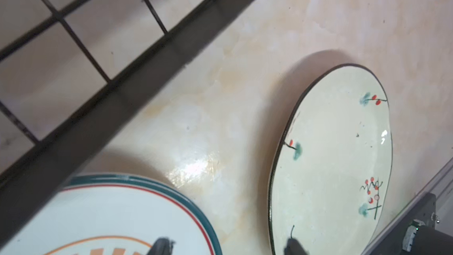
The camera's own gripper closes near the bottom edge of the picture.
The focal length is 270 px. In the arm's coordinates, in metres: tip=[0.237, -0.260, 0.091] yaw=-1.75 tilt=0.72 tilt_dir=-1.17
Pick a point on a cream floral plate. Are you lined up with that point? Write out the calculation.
Cream floral plate: at (333, 160)
Where the gripper would land if it went straight down: (155, 187)
Offset right in the image ≈ 0.189 m
Offset up in the image ≈ -0.025 m, after correcting for the viewing angle (in raw pixels, the point is above the landing spot)
Image right, in the arm's axes = (cos(yaw), sin(yaw)) = (cos(-1.75), sin(-1.75)) = (-0.178, -0.984)
Image up, in the arm's axes = (-sin(yaw), cos(yaw)) = (0.984, -0.178)
Move = offset right × image right + offset up × image up = 0.189 × (-0.178, -0.984) + (-0.025) × (0.984, -0.178) = (-0.058, -0.182) m
New position = tip + move = (0.237, -0.260) + (-0.058, -0.182) = (0.179, -0.442) m
Length of the move = √((-0.058)² + (-0.182)²) = 0.191 m
Lined up (within 0.02 m)? 0.191 ≥ 0.02, so no
